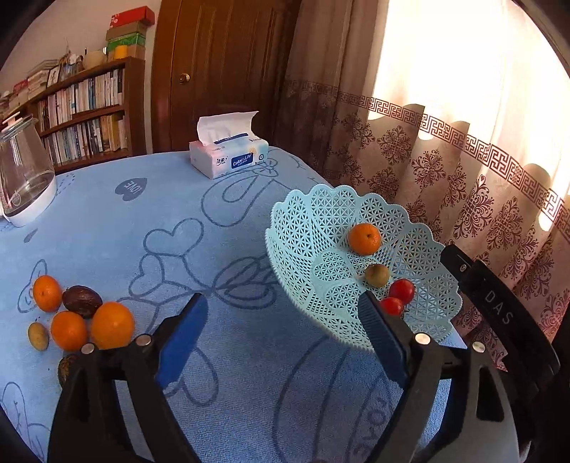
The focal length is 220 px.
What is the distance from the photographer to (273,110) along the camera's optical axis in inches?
47.62

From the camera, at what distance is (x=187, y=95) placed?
1.01 metres

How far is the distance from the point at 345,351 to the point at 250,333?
0.09 metres

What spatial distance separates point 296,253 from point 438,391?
213mm

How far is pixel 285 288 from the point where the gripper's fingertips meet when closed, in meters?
0.01

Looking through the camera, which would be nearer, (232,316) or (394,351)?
(394,351)

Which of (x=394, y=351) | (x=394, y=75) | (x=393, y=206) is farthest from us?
(x=394, y=75)

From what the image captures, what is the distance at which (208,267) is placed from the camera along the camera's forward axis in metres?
0.22

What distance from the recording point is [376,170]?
2.384 ft

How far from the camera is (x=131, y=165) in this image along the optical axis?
0.36 m

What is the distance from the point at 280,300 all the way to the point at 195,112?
1.30 metres

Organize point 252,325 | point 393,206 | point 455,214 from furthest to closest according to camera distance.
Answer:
point 455,214 → point 393,206 → point 252,325

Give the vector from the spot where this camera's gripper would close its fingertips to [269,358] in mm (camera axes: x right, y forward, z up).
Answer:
(-10, 25, -64)

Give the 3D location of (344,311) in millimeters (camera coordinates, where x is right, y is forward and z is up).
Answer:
(61, 198, -75)

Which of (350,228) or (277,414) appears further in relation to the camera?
(350,228)

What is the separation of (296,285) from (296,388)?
94mm

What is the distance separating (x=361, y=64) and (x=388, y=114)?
354 millimetres

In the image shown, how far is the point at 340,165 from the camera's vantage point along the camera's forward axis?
99.2 cm

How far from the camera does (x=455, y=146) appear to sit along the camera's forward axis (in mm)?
435

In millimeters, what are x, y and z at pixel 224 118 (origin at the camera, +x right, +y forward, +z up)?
(-104, 346, 210)

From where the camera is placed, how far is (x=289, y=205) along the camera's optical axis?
0.24 metres

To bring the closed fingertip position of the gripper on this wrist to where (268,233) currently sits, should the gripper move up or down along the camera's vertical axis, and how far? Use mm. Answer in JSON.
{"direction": "up", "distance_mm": 36}

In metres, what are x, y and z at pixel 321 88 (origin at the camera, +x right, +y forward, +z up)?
(0.176, 0.813, 0.657)

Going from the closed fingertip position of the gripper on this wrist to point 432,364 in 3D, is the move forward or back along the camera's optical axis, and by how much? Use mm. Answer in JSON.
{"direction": "back", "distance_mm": 79}

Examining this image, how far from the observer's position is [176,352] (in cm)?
6.8

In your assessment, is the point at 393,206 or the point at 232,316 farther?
the point at 393,206

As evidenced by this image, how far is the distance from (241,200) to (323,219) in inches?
4.81
